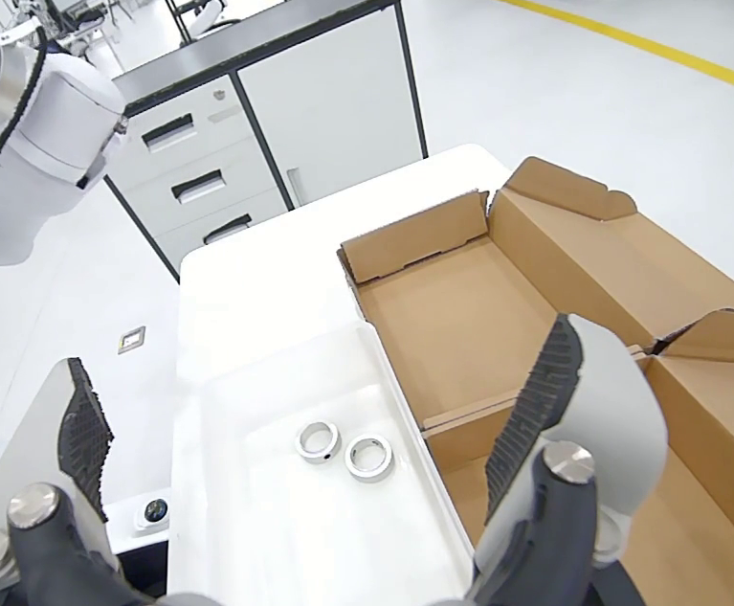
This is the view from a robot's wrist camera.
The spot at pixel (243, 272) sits 78.8 cm from the camera.
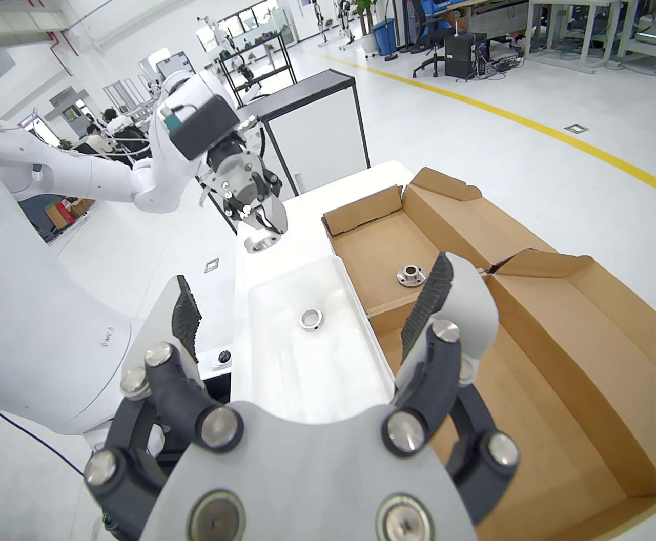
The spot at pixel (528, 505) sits 24.5 cm from the camera.
